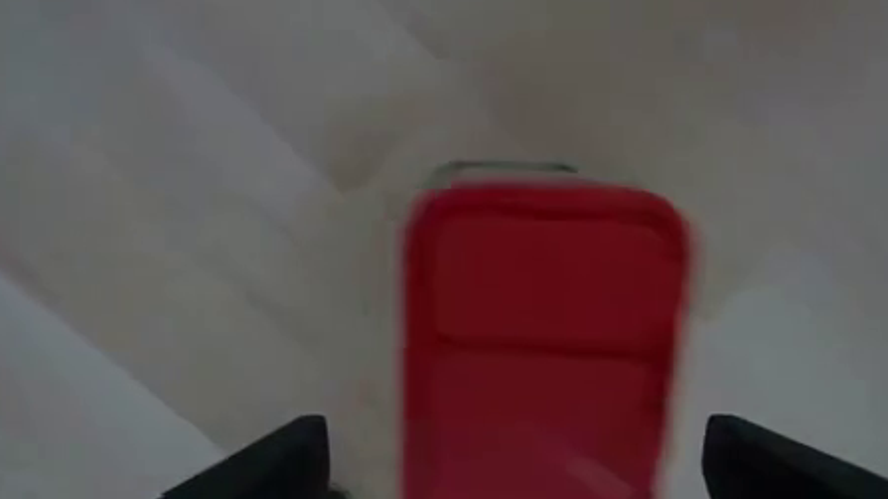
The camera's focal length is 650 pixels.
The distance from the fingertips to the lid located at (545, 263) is 2.9 centimetres.
